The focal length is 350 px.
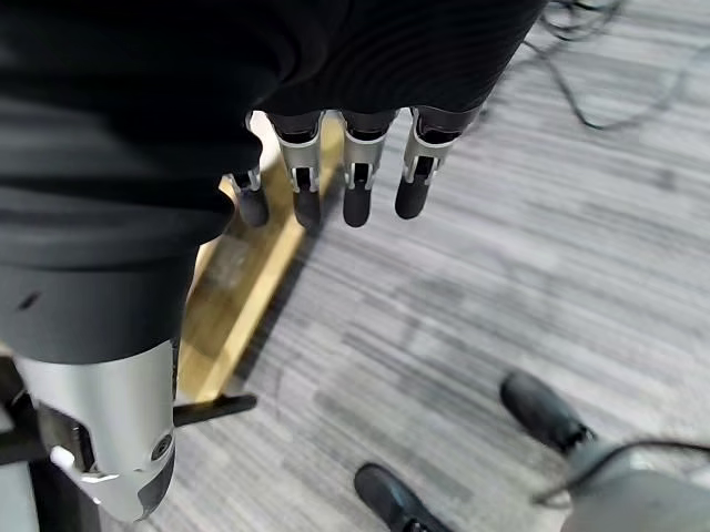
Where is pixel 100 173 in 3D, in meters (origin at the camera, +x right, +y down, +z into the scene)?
(-0.033, -0.015, 0.049)

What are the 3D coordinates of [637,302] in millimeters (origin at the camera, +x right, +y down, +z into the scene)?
(447, 29, 526)

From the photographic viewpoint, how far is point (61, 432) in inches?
2.73

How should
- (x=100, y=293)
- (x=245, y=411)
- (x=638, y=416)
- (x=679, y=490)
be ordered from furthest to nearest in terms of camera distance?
1. (x=245, y=411)
2. (x=638, y=416)
3. (x=679, y=490)
4. (x=100, y=293)

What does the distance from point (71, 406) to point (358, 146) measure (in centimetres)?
11.7

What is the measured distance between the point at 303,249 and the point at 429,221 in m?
0.26

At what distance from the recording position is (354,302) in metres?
0.67

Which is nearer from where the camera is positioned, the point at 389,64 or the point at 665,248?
the point at 389,64

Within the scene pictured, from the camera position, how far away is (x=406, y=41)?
0.06 meters

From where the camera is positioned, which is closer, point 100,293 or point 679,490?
point 100,293

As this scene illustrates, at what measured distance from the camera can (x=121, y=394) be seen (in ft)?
0.23

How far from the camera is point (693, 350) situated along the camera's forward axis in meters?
0.49

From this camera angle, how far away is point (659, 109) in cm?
56.0

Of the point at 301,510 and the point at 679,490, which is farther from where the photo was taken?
the point at 301,510

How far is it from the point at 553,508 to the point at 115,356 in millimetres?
646

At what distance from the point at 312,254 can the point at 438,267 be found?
0.822 ft

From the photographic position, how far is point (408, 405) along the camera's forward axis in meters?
0.60

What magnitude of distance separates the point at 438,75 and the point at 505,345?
57.6 centimetres

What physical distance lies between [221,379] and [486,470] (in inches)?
17.86

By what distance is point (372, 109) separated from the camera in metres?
0.08

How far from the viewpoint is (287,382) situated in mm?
674

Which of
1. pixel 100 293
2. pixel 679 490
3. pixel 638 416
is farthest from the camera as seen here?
pixel 638 416

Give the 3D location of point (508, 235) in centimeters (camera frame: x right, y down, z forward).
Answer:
(29.2, -8.1, 60.2)
